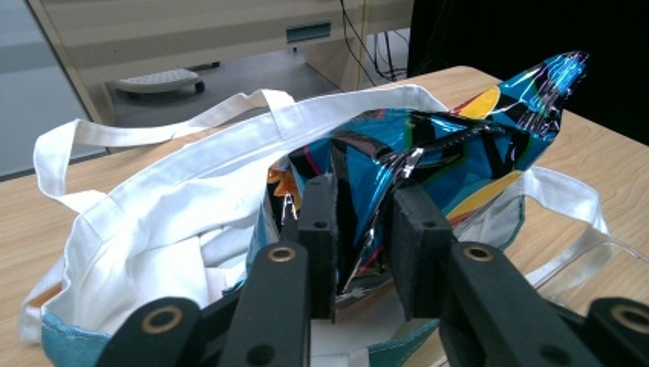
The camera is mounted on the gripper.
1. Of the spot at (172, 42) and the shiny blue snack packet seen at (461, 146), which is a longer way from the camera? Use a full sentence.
Of the spot at (172, 42) and the shiny blue snack packet seen at (461, 146), the one with the larger depth is the spot at (172, 42).
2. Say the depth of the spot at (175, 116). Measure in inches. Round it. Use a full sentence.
From the lens, the spot at (175, 116) is about 62 in away.
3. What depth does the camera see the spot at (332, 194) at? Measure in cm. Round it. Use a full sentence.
The camera sees the spot at (332, 194) at a depth of 10 cm.
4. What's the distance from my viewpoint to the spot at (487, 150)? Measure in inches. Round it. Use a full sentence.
The distance between the lens and the spot at (487, 150) is 4 in.
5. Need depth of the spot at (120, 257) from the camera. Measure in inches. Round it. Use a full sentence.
Along the camera's viewing axis, the spot at (120, 257) is 9 in out.
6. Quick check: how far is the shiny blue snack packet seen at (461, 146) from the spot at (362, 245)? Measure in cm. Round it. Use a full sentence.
Measured point to point, the shiny blue snack packet seen at (461, 146) and the spot at (362, 245) are 4 cm apart.
